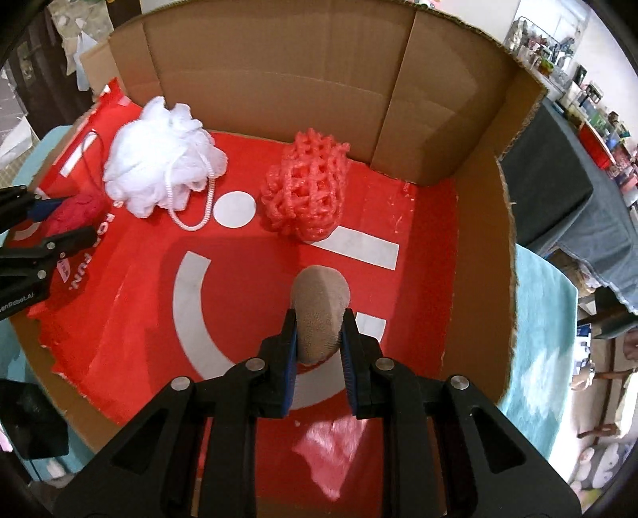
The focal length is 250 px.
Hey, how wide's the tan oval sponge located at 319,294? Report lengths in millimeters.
22 millimeters
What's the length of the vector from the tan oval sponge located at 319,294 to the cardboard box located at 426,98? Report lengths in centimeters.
13.6 centimeters
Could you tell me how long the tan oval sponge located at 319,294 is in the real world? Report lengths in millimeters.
48 millimeters
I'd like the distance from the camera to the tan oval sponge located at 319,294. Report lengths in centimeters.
11.6 centimeters
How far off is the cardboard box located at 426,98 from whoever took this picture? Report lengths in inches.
4.8 inches
